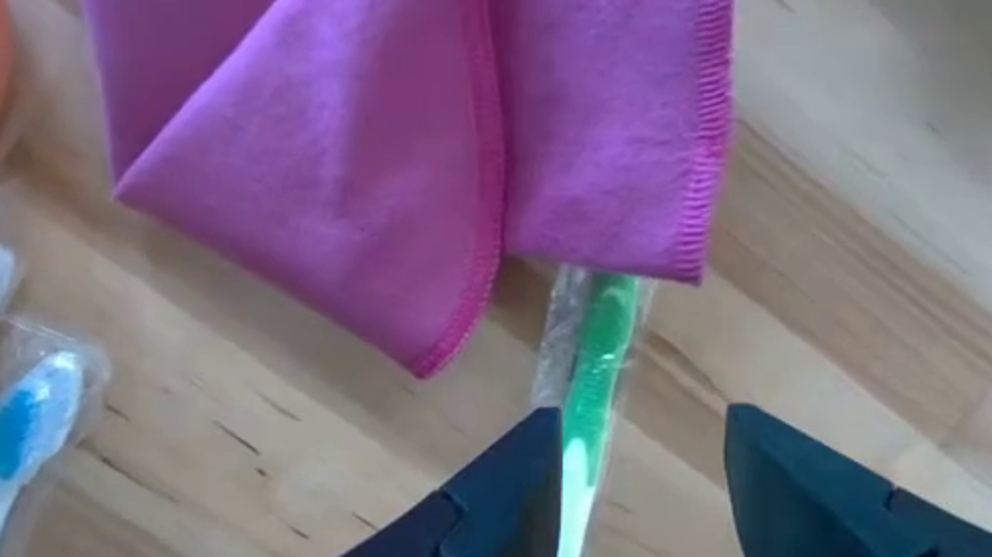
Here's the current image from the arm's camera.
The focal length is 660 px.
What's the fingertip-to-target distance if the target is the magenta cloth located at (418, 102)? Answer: approx 86mm
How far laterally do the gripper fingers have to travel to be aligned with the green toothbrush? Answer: 10mm left, approximately.
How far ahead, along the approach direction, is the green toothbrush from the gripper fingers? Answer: 51mm in the pointing direction.
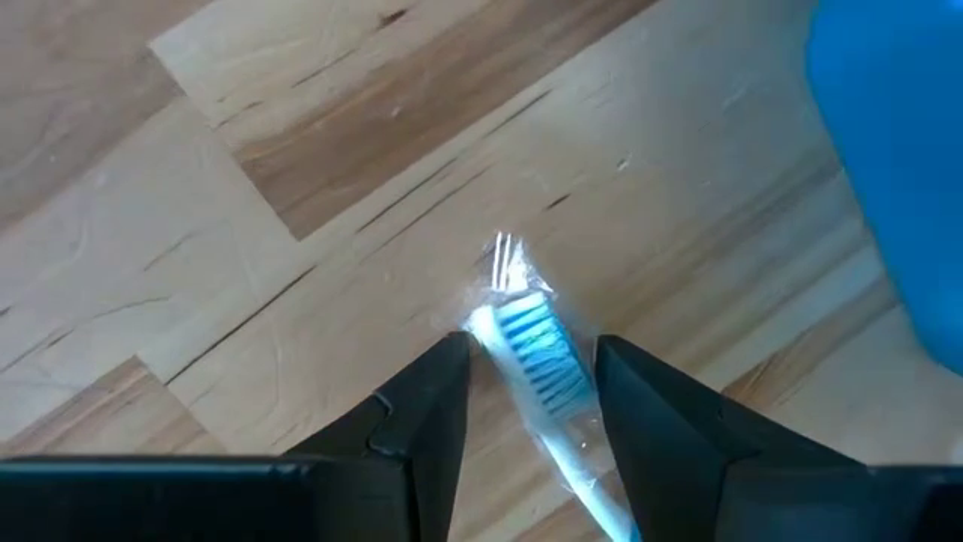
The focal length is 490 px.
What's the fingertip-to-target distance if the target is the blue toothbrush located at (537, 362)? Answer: approx 3mm
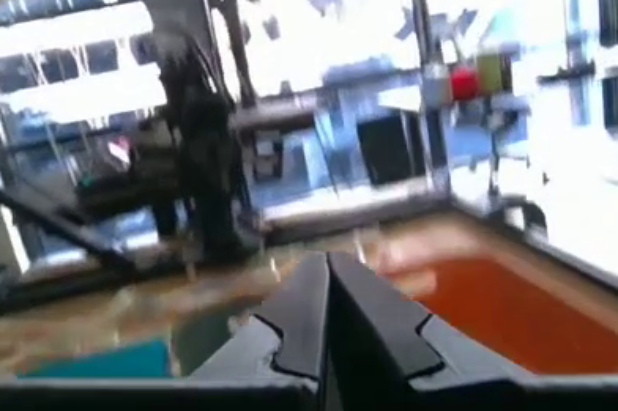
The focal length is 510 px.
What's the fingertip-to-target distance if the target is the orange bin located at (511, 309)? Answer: approx 362mm
